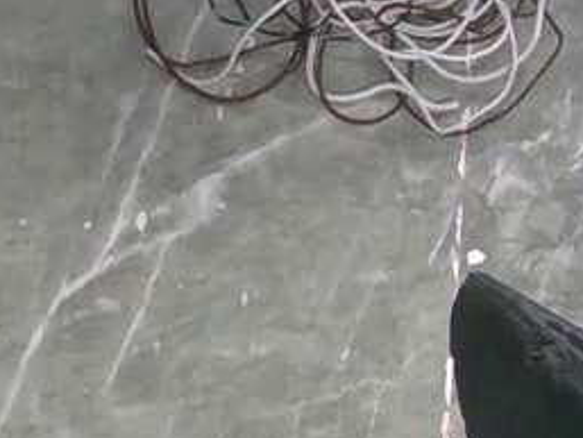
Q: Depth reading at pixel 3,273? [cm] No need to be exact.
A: 33 cm.
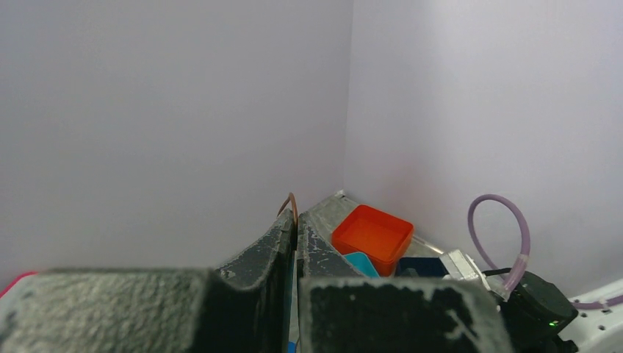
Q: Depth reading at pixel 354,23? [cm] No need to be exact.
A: 88 cm.
